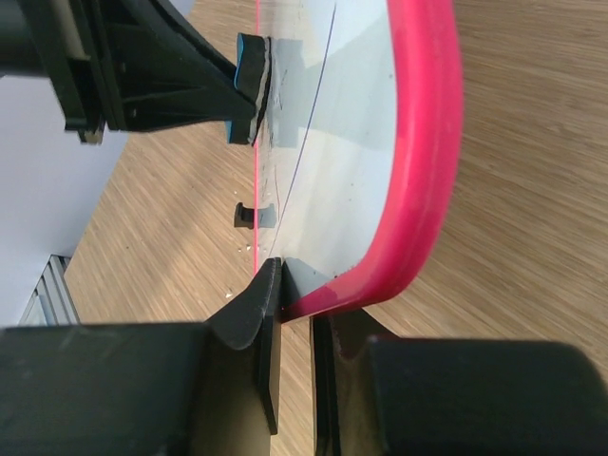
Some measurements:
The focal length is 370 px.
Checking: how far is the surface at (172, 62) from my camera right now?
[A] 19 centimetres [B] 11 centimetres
A
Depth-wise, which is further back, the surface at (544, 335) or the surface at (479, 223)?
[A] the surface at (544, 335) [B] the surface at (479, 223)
B
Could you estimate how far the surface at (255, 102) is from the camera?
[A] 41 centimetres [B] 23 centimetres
B
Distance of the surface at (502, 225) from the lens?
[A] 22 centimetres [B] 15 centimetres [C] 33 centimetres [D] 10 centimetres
A
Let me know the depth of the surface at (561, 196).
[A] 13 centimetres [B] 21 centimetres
B
